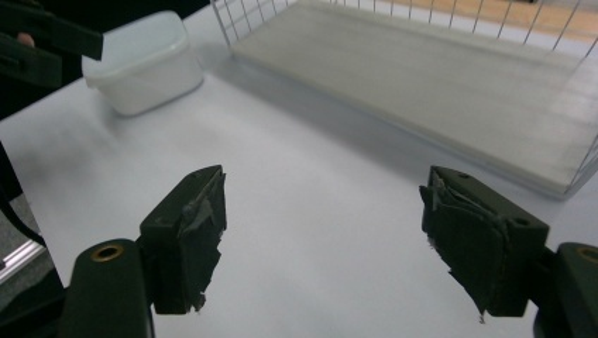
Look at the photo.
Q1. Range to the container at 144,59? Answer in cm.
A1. The camera sees the container at 144,59 at a depth of 33.4 cm.

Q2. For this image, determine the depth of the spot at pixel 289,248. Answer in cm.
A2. The spot at pixel 289,248 is at a depth of 23.5 cm.

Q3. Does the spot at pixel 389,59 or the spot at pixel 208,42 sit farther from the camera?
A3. Between the spot at pixel 389,59 and the spot at pixel 208,42, the more distant from the lens is the spot at pixel 208,42.

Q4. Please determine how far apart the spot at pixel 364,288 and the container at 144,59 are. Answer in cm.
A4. As the crow flies, the spot at pixel 364,288 to the container at 144,59 is 31.9 cm.

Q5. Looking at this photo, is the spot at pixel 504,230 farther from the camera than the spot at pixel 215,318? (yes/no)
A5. No.

